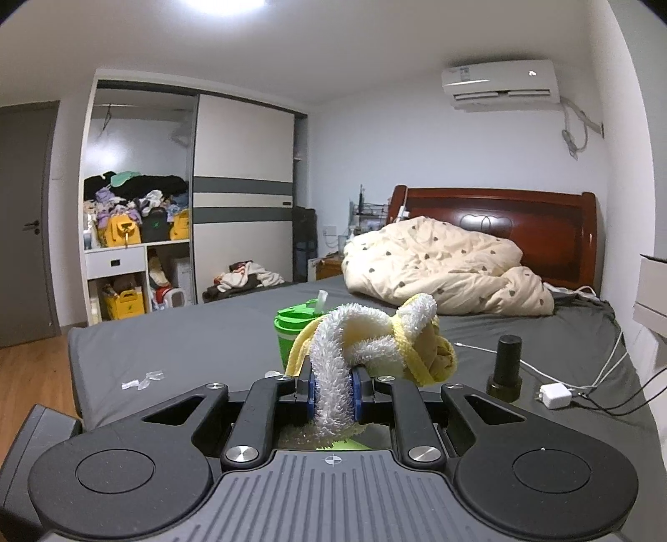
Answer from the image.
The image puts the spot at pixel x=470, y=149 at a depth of 1.87 m.
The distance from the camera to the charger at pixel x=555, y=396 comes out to 0.42 m.
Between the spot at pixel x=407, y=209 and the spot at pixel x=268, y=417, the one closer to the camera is the spot at pixel x=268, y=417.
